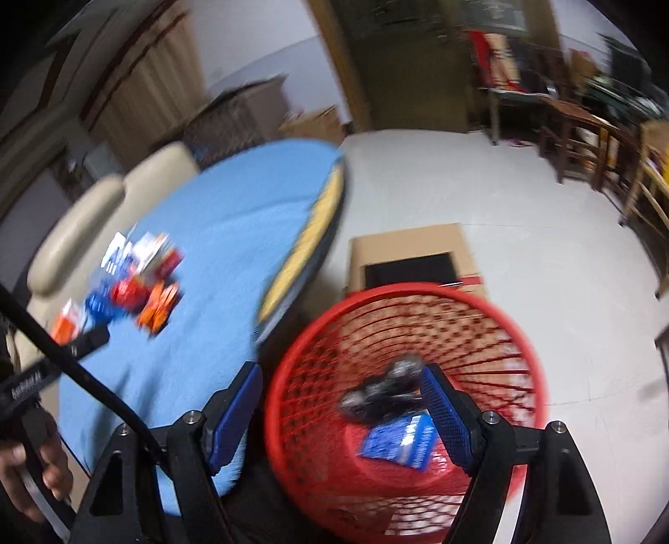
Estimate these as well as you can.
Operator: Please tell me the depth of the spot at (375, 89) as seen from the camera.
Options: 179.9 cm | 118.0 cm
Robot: 179.9 cm
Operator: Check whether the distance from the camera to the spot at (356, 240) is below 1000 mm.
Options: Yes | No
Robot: Yes
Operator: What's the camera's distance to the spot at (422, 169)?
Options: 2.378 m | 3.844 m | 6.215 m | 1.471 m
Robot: 1.471 m
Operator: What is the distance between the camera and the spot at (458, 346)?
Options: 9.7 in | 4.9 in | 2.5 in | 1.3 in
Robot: 9.7 in
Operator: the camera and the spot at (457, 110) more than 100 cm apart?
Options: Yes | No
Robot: Yes
